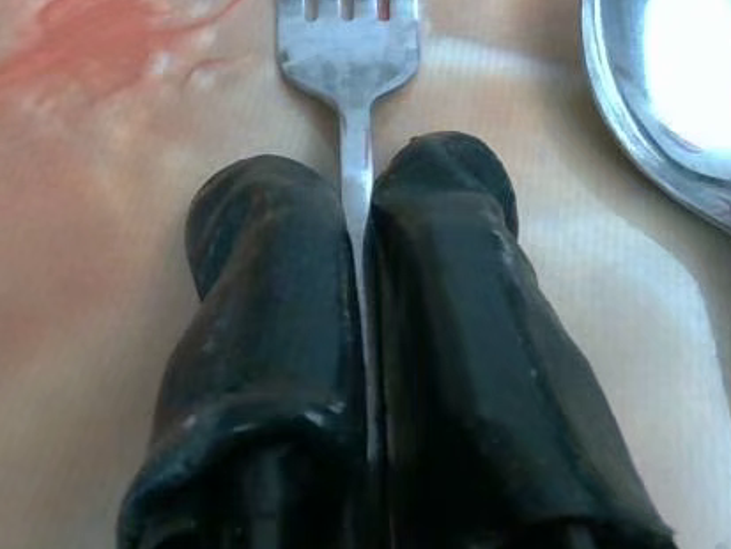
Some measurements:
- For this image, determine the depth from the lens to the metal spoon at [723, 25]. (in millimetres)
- 104 millimetres.
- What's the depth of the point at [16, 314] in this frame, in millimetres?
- 94 millimetres.
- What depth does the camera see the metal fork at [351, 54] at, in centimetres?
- 11.4 centimetres.
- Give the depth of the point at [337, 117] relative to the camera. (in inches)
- 4.3 inches.
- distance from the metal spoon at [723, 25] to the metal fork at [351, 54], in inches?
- 2.2 inches.
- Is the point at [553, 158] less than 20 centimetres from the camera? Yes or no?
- Yes.
